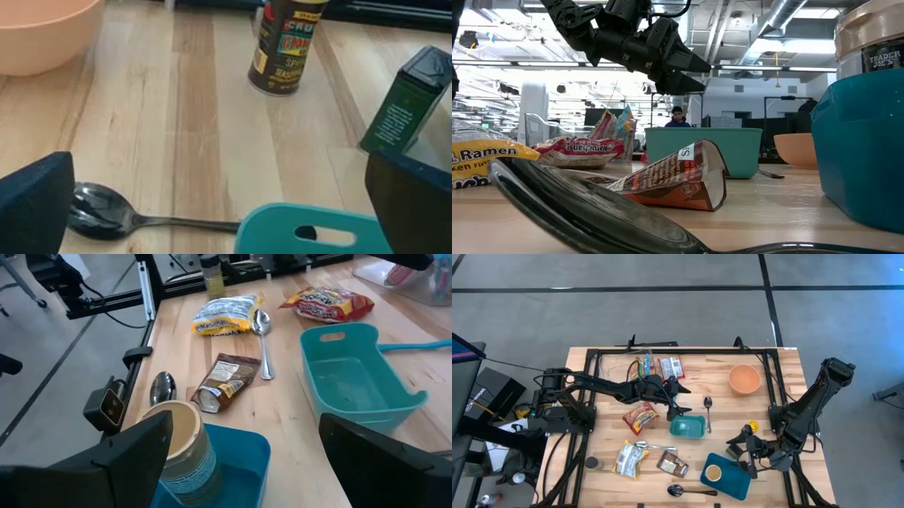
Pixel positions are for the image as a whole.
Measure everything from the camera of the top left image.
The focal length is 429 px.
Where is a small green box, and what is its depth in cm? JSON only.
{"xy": [411, 102], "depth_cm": 30.4}
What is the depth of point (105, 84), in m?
0.379
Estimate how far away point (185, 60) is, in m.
0.419
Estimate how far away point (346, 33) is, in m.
0.497
